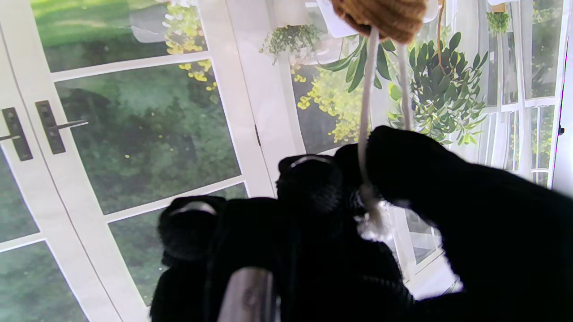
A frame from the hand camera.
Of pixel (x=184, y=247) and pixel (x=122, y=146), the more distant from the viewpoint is pixel (x=122, y=146).
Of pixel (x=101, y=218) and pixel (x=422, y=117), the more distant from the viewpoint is pixel (x=422, y=117).
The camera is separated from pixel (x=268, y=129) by 0.445 metres.
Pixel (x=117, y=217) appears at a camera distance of 0.376 metres.
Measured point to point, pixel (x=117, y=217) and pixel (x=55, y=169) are 0.105 metres apart.
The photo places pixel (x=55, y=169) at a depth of 0.343 metres.
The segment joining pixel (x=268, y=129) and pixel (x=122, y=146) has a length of 0.229 metres.
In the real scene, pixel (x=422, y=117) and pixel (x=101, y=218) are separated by 0.670 metres, point to point.
